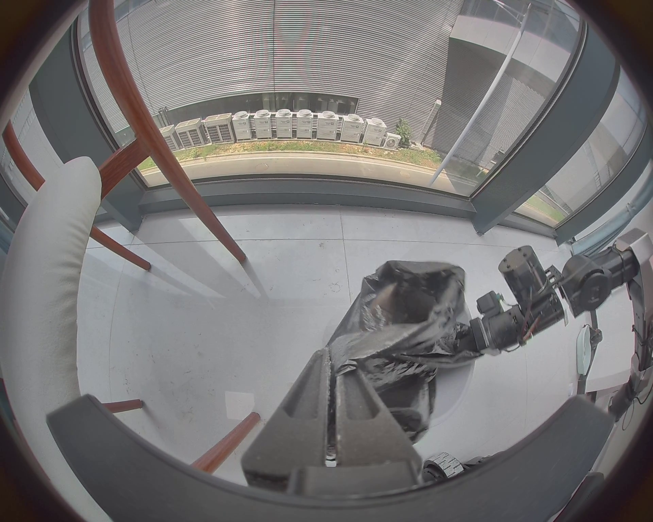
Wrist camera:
pixel (279,343) depth value - 39 cm
pixel (338,281)/pixel (347,209) farther from lens - pixel (347,209)
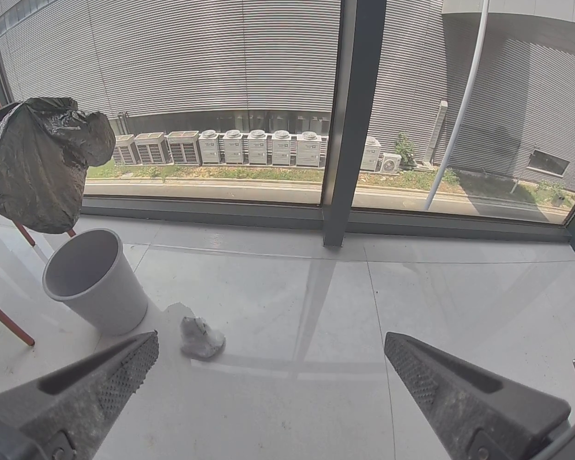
pixel (103,239) depth value - 50 cm
pixel (386,390)/pixel (307,79) farther from lens - pixel (307,79)
